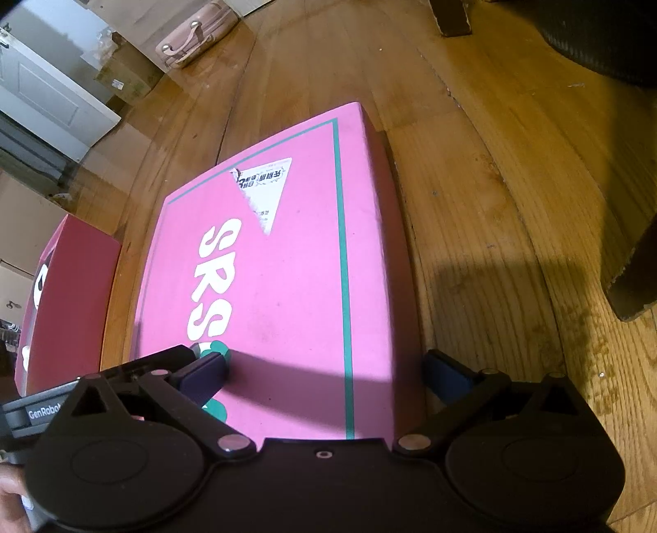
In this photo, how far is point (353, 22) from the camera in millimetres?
334

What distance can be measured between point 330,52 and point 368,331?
0.381m

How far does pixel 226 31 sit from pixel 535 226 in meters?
1.088

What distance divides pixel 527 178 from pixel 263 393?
18.4cm

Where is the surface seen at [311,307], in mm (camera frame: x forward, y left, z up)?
(120, 4, -9)

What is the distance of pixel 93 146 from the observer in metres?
1.345

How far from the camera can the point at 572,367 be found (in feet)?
0.338

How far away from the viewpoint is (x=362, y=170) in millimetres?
134

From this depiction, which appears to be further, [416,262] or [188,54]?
[188,54]

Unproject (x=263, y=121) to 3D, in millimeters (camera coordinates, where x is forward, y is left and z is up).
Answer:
(311, 67, 187)

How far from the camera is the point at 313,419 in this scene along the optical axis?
104 mm

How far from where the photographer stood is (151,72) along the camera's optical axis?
0.930 metres

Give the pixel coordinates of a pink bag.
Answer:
[192,35]

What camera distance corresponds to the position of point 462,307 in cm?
14.2

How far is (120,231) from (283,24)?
21.70 inches

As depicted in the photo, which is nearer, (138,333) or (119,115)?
(138,333)

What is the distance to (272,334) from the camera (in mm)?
123

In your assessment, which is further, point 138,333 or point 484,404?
point 138,333
